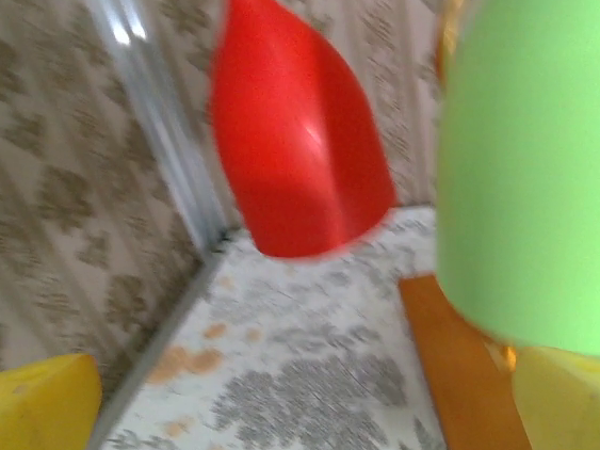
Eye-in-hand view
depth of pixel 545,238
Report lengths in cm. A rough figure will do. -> 10 cm
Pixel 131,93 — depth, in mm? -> 510 mm
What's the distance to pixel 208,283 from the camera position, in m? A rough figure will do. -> 0.50 m
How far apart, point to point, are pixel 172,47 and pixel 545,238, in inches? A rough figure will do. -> 20 in
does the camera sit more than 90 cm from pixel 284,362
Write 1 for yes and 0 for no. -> 0
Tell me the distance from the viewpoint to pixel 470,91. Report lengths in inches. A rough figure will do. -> 4 in
